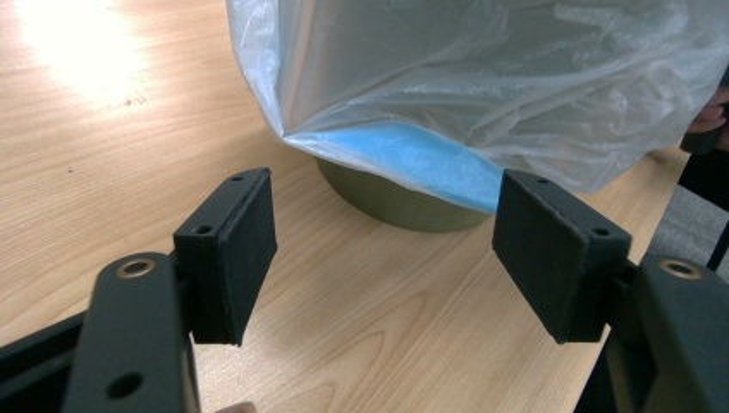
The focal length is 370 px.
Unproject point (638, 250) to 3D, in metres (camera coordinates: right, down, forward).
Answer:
(0.222, 0.035, 0.300)

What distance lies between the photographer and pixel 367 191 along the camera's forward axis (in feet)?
0.81

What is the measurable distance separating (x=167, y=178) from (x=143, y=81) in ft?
0.39

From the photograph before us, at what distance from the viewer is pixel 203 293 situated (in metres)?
0.08

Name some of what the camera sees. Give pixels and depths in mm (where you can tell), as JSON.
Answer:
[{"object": "bin", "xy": [387, 202], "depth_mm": 244}, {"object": "blue hem", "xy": [404, 159]}]

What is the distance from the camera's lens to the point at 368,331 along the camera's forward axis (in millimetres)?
209

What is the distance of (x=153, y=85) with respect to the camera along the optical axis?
1.025ft

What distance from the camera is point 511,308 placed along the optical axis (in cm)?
23.8

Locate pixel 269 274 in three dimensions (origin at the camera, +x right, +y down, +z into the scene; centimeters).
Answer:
(-5.7, 4.0, 22.2)

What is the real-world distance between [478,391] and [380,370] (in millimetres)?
54

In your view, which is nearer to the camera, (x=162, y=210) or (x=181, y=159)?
(x=162, y=210)

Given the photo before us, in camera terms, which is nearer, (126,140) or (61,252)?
(61,252)

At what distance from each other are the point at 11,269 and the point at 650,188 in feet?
1.63

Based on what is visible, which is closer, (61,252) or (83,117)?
(61,252)

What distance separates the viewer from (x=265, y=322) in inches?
7.90

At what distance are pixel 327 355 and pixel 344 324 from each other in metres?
0.02

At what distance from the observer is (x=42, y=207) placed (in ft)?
0.71

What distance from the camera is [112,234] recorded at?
21.6cm
